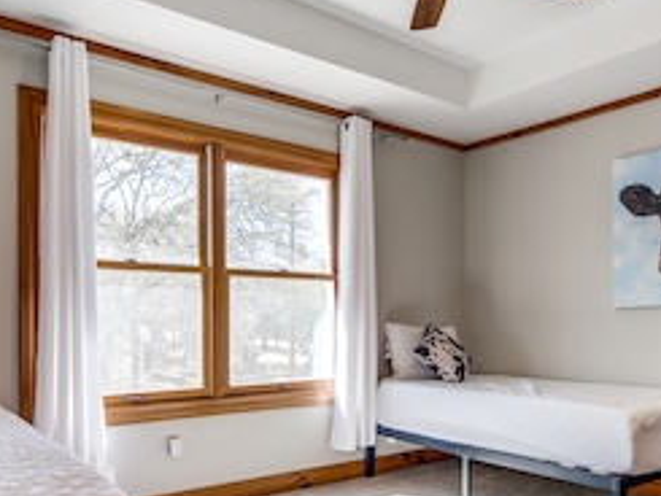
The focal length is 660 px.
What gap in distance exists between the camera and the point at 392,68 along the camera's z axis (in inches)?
161

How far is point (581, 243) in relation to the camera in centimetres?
427

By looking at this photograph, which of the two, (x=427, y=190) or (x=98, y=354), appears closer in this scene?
(x=98, y=354)

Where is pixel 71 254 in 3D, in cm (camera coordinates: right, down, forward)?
(-122, 7, 343)

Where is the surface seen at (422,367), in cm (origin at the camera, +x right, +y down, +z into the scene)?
(65, 85, 443)

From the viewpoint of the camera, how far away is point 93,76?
149 inches

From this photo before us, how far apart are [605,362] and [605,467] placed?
1339 mm

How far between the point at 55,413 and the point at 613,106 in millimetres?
3641

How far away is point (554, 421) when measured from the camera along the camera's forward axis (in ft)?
10.1

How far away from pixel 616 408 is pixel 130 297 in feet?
8.62

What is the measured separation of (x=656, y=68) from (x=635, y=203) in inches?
30.2

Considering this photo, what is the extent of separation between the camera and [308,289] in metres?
4.48

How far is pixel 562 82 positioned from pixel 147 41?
2254mm

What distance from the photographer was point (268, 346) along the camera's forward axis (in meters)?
4.26

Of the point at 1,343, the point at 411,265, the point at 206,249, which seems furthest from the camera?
the point at 411,265

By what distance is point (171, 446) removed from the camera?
3712 mm

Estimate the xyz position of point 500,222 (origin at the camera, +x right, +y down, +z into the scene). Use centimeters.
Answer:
(130, -16, 490)

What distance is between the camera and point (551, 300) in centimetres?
445

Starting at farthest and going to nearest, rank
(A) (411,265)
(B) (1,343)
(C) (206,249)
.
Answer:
(A) (411,265), (C) (206,249), (B) (1,343)

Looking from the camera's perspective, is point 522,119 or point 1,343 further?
point 522,119

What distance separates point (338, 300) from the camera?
4.43 m

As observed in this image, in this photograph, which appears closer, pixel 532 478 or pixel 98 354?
pixel 98 354

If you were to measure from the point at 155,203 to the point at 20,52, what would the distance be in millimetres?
918
